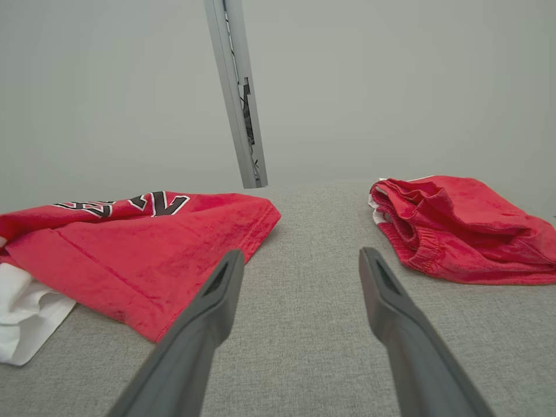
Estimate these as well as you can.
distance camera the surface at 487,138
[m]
Approximately 0.699 m
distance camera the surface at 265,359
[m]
Approximately 0.181 m
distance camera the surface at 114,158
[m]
Approximately 0.743 m
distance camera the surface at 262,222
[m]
Approximately 0.289 m
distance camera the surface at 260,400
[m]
Approximately 0.160 m
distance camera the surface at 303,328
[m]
Approximately 0.199 m
